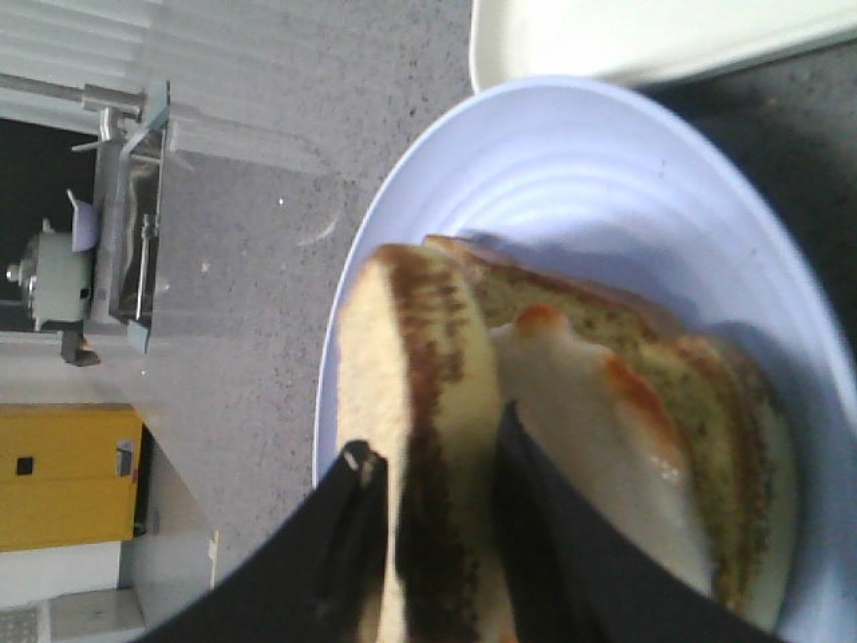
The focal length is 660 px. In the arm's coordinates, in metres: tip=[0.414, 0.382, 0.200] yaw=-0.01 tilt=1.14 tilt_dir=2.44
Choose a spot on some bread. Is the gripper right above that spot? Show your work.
Bread: at (402, 348)
Where the gripper would land: (593, 483)
Gap right in the image ≈ 0.003 m
Gap up in the image ≈ 0.023 m
Image right, in the arm's axes = (cos(yaw), sin(yaw)) = (cos(-0.01), sin(-0.01)) = (1.000, -0.010)
Image up, in the arm's axes = (-sin(yaw), cos(yaw)) = (0.010, 1.000)
Move = gap right × image right + gap up × image up = 0.003 × (1.000, -0.010) + 0.023 × (0.010, 1.000) = (0.003, 0.023) m
Target = tip + move = (0.414, 0.382) + (0.003, 0.023) = (0.417, 0.405) m
Length of the move = √(0.003² + 0.023²) = 0.023 m
Lined up (within 0.02 m)? 0.023 ≥ 0.02, so no
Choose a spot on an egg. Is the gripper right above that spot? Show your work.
Egg: at (589, 415)
Where the gripper would land: (593, 483)
Gap right in the image ≈ 0.000 m
Gap up in the image ≈ 0.013 m
Image right, in the arm's axes = (cos(yaw), sin(yaw)) = (cos(-0.01), sin(-0.01)) = (1.000, -0.010)
Image up, in the arm's axes = (-sin(yaw), cos(yaw)) = (0.010, 1.000)
Move = gap right × image right + gap up × image up = 0.000 × (1.000, -0.010) + 0.013 × (0.010, 1.000) = (0.000, 0.013) m
Target = tip + move = (0.414, 0.382) + (0.000, 0.013) = (0.414, 0.395) m
Length of the move = √(0.000² + 0.013²) = 0.013 m
Lined up (within 0.02 m)? 0.013 < 0.02, so yes
